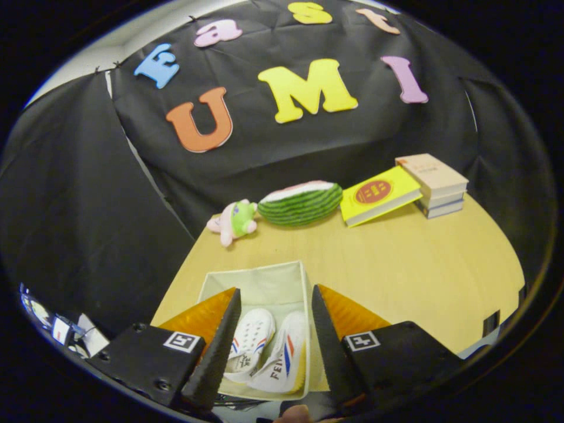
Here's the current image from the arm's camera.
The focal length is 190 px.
For a vector drawn from the pink-and-green plush toy to the yellow book in image coordinates, does its horizontal component point left or right?
A: right
B: left
Answer: A: right
To crop away whatever lies beyond the yellow book, on the side opposite the pink-and-green plush toy, which edge of the image would you trim, left or right?
A: left
B: right
Answer: B: right
